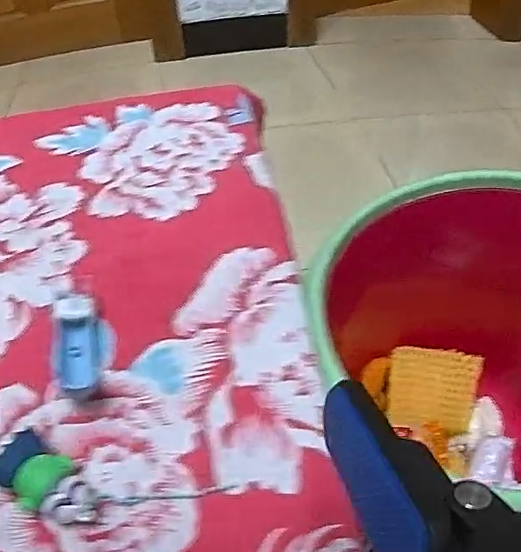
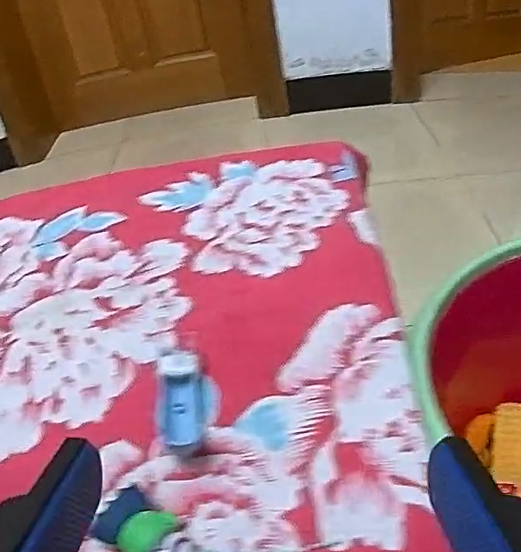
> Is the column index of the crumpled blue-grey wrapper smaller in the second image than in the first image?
no
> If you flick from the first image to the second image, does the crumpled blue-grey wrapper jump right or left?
right
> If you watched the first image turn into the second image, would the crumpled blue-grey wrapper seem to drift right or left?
right
